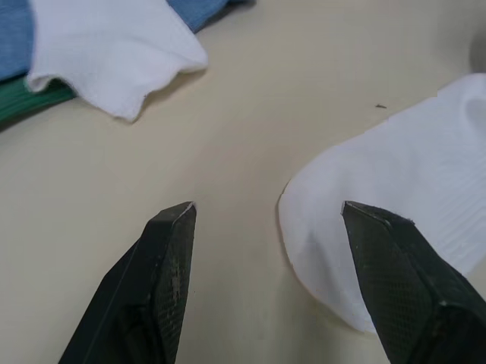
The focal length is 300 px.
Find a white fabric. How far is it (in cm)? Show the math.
Pixel: (117, 49)
Edge pixels: (33, 60), (206, 60)
Size in pixels = 206 - 33 = 173 px
Physical size: about 9.8 cm
Depth = focal length * physical size / size in pixels = 300 * 9.8 / 173 = 17.0 cm
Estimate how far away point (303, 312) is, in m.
0.13
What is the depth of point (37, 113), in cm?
17.5
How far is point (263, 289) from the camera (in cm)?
13.2
